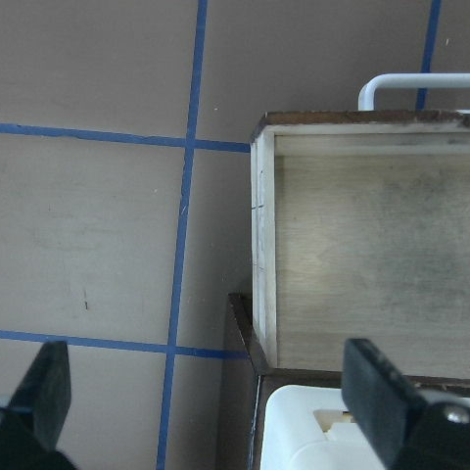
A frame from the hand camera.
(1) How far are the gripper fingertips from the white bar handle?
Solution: about 29.2 centimetres
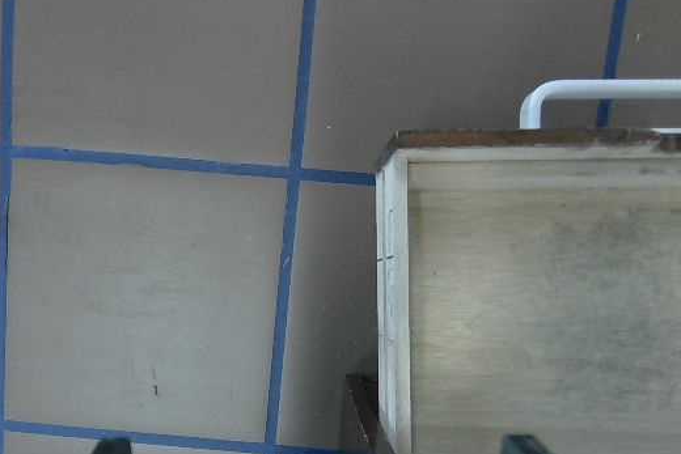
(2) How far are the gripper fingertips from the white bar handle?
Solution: about 29.0 centimetres
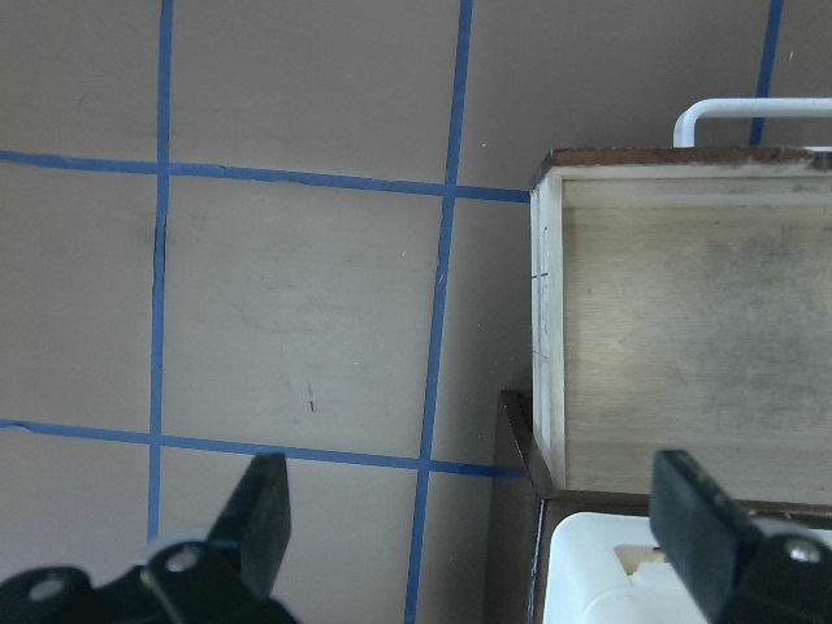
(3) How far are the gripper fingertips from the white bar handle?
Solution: about 29.3 centimetres
